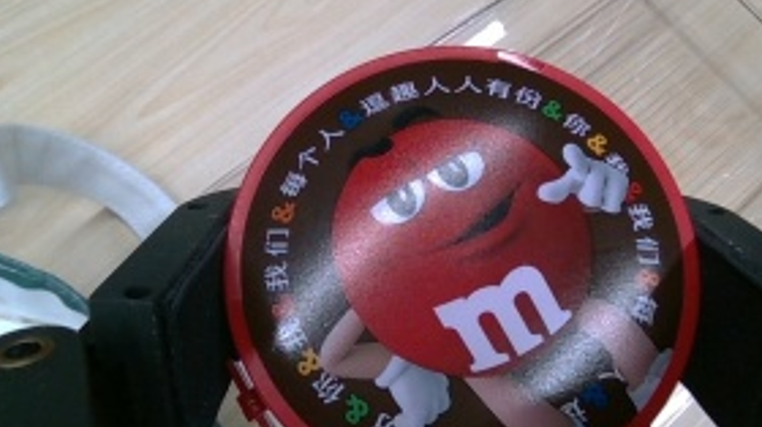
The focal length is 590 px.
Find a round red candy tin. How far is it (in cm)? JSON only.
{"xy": [461, 265], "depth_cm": 6.8}
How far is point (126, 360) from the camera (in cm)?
6.7
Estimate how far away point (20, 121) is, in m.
0.268
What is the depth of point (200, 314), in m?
0.074
